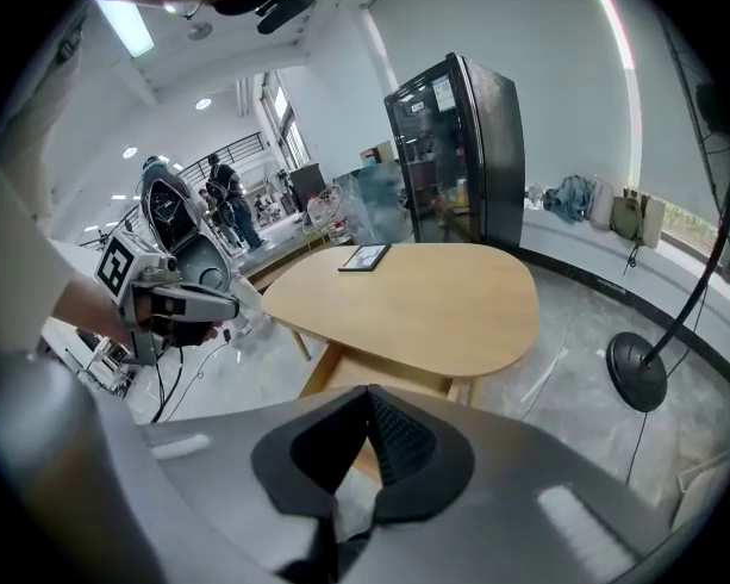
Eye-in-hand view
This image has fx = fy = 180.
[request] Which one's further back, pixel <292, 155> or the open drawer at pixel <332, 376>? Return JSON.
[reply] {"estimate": "pixel <292, 155>"}
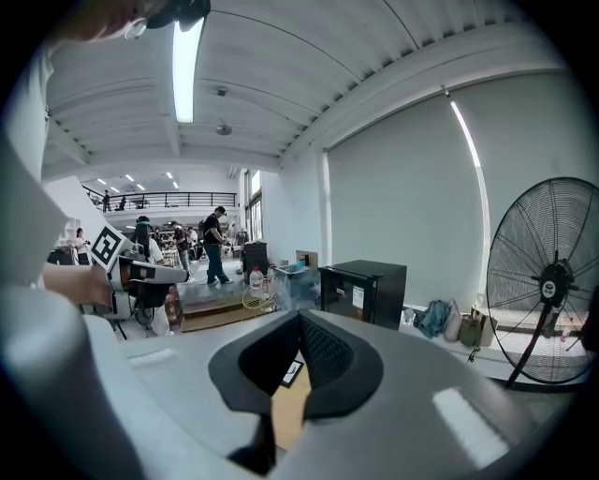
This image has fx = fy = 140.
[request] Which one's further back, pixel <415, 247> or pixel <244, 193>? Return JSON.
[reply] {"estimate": "pixel <244, 193>"}
